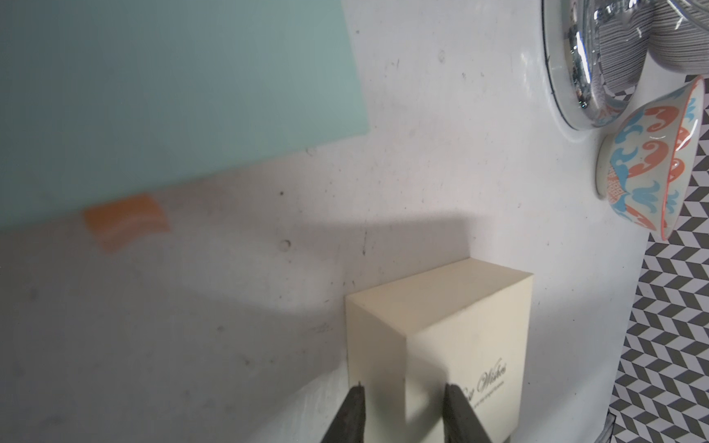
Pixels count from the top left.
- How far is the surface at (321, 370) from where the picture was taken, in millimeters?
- The depth is 103 mm.
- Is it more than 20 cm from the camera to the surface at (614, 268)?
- Yes
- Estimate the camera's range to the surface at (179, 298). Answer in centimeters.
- About 7.5 cm.
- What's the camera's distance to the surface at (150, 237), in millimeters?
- Close to 70 mm.
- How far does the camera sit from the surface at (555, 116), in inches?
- 7.2 in or so.
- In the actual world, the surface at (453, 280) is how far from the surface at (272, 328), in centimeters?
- 7.2 cm or so.
